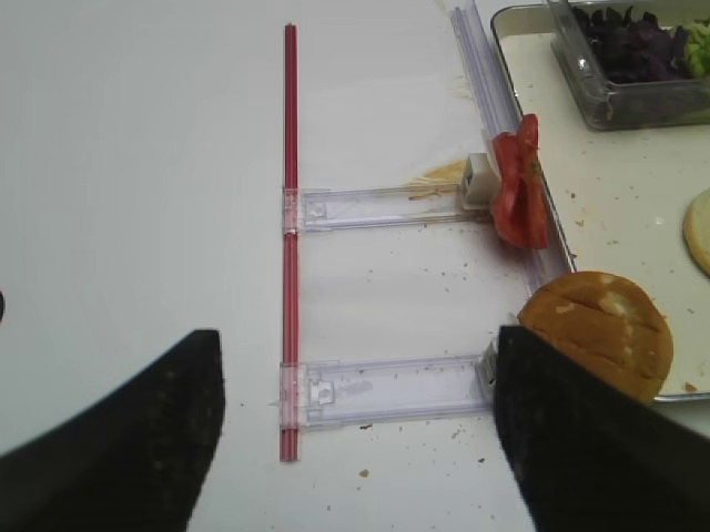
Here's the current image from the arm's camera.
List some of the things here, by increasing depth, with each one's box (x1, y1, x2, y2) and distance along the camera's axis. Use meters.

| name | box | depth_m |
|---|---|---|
| brown burger bun | [519, 272, 673, 403] | 0.287 |
| red rod | [280, 24, 300, 462] | 0.314 |
| clear plastic rail | [281, 356, 491, 429] | 0.331 |
| red tomato slice | [491, 115, 548, 248] | 0.352 |
| white tray | [491, 6, 710, 395] | 0.406 |
| clear plastic rail | [284, 184, 489, 233] | 0.408 |
| clear plastic container | [547, 0, 710, 130] | 0.428 |
| purple lettuce | [574, 8, 691, 84] | 0.457 |
| clear plastic rail | [450, 0, 575, 293] | 0.460 |

